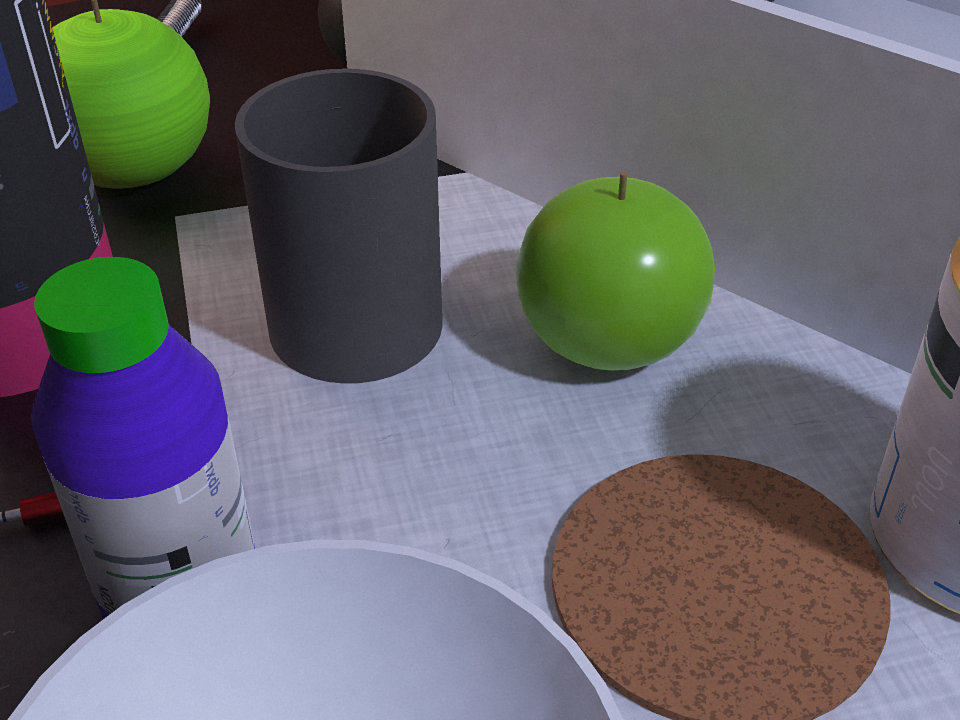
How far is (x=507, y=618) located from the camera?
12.25 inches

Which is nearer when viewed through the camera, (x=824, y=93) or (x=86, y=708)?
(x=86, y=708)

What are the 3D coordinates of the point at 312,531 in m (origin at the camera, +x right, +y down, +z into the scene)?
(-0.055, 0.056, 0.387)

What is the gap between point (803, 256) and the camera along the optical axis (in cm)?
44.7

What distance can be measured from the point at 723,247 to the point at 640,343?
83 mm

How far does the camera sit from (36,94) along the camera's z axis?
38.4 centimetres

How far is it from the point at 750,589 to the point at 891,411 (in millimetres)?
106

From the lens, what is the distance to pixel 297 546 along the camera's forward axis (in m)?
0.32

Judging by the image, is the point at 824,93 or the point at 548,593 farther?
the point at 824,93

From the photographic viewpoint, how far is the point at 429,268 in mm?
428

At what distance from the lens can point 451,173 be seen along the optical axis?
546mm

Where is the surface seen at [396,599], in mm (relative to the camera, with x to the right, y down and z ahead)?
(-23, 66, 325)

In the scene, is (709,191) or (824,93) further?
(709,191)

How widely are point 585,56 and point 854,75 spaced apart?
0.11 m

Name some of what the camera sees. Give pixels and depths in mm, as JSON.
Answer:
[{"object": "bottle", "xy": [133, 433], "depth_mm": 295}]

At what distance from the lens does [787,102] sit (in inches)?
16.36

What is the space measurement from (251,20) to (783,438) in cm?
40.6

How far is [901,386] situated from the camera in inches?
17.23
